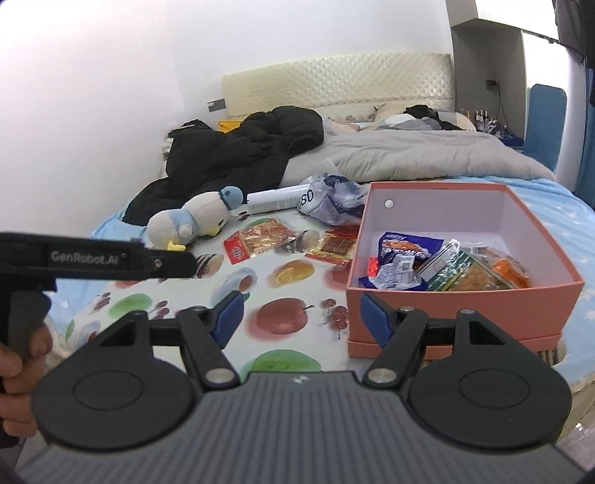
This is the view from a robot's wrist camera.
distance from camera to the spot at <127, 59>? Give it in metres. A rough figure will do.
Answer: Around 1.4 m
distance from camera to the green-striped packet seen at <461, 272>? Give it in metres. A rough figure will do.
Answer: Around 0.4 m
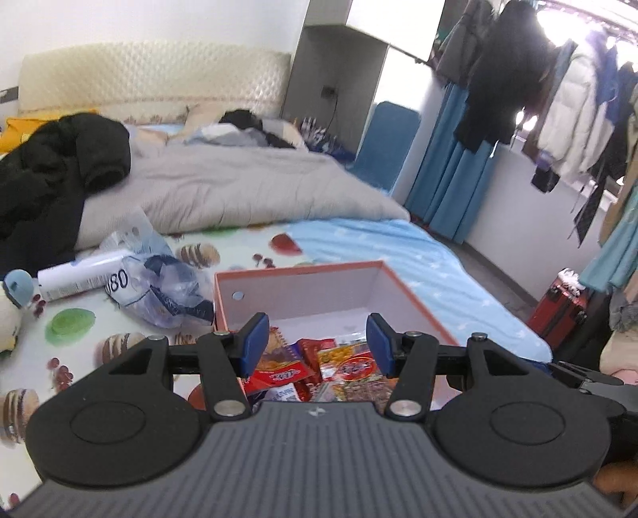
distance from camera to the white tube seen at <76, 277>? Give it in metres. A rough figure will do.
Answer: Around 0.4 m
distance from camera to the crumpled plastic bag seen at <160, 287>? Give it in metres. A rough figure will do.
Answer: Around 0.4 m
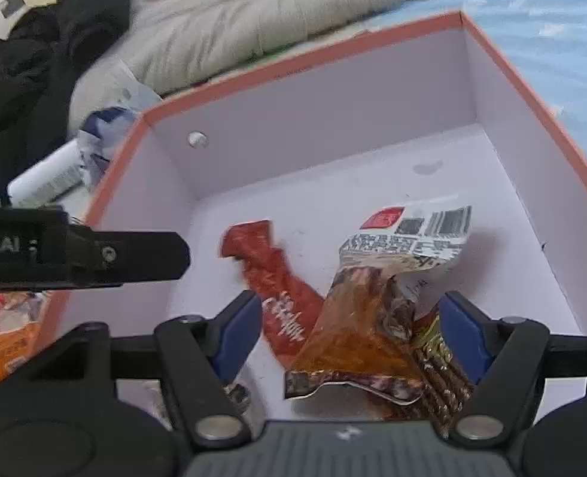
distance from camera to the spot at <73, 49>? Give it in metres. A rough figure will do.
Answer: Around 0.7 m
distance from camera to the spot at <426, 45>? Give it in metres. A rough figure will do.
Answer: Around 0.3 m
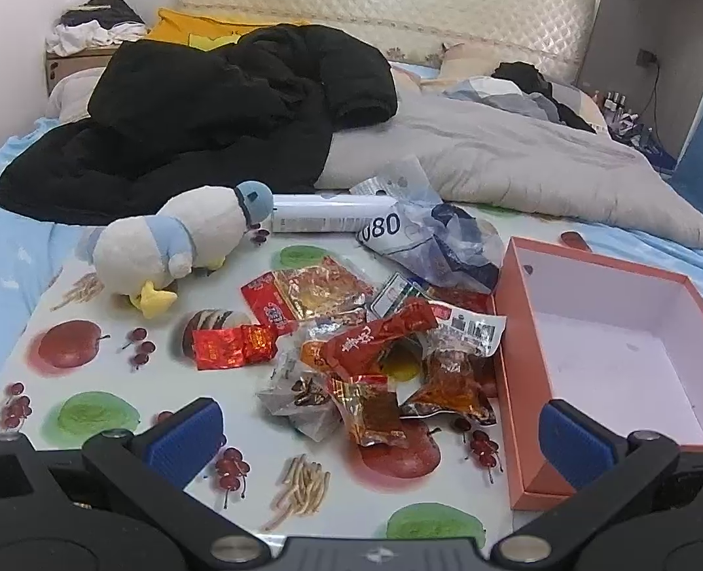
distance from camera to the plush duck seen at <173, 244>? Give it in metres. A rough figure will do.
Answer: Around 0.6 m
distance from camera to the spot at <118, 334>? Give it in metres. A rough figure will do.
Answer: Around 0.5 m
